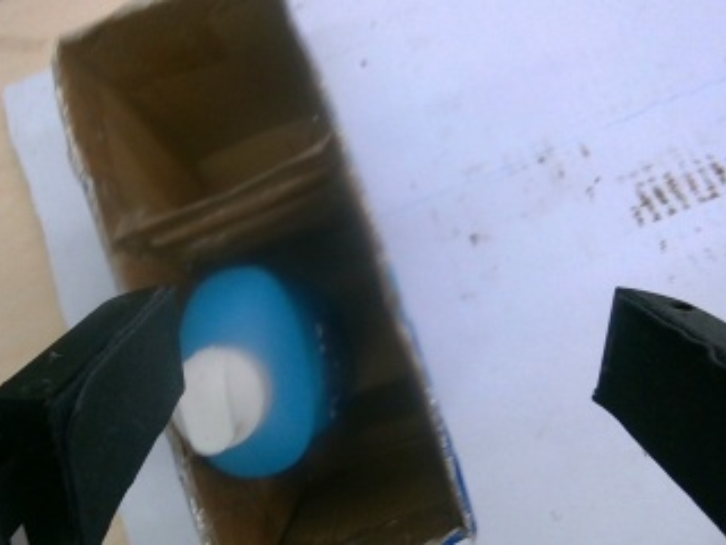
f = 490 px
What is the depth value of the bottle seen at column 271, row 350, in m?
It's 0.177 meters away.

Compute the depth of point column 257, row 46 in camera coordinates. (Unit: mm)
Depth: 261 millimeters.

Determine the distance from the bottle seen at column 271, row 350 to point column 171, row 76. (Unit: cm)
I'd say 17.1 centimeters.

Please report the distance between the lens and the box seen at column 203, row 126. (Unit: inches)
The camera is 12.5 inches from the box seen at column 203, row 126.

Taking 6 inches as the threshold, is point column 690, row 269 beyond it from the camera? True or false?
True

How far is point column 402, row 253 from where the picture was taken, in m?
The depth is 0.355 meters.

